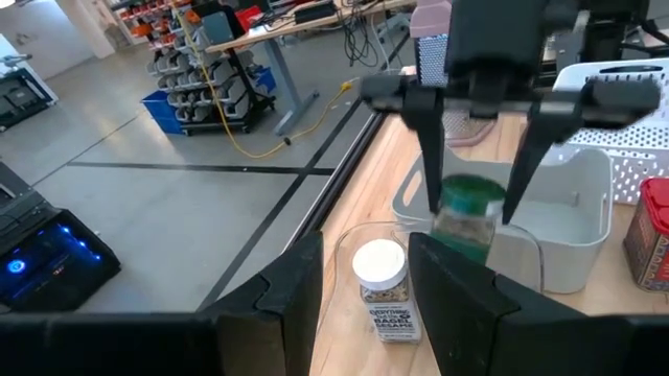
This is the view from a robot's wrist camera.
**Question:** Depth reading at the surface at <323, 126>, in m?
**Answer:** 2.76 m

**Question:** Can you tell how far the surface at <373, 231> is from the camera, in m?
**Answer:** 0.47 m

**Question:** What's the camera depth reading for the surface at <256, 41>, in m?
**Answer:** 2.30 m

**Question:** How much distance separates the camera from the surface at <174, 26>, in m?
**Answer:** 2.62 m

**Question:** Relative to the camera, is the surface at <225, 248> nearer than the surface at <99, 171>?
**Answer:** yes

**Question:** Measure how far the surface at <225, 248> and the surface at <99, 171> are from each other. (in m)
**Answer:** 2.41 m

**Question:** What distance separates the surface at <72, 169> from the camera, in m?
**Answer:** 3.70 m

